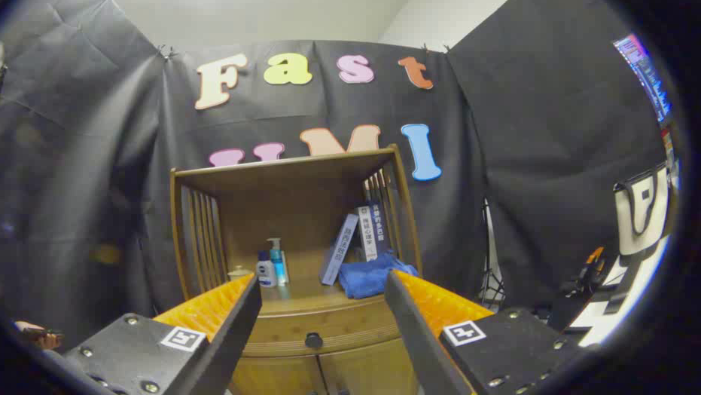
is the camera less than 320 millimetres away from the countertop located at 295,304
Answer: No
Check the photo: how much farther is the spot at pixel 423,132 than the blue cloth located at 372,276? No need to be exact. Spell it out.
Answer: Five hundred seventy-eight millimetres
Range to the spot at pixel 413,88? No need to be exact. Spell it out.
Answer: One thousand one hundred seventy-three millimetres
